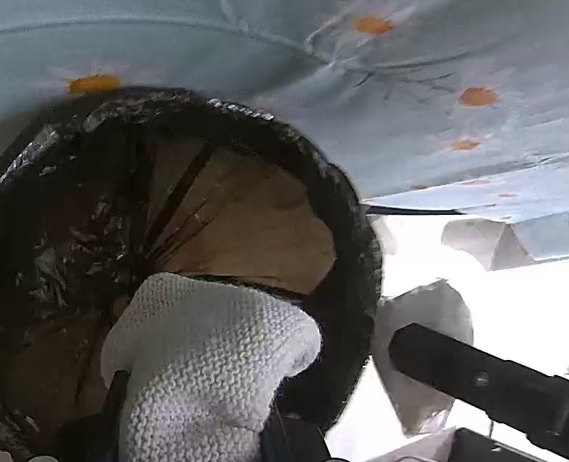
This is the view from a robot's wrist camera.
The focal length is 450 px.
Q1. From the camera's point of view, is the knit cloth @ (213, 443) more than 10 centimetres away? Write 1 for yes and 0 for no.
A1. 0

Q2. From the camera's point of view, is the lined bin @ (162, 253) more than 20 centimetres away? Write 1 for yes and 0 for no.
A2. 1

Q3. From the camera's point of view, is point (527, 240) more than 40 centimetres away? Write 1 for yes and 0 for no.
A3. 1

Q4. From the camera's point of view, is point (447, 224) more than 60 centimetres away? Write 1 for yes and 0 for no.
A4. 1

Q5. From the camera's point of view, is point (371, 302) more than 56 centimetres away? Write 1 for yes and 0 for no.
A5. 0

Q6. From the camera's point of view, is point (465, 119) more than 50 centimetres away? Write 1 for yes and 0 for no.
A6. 0

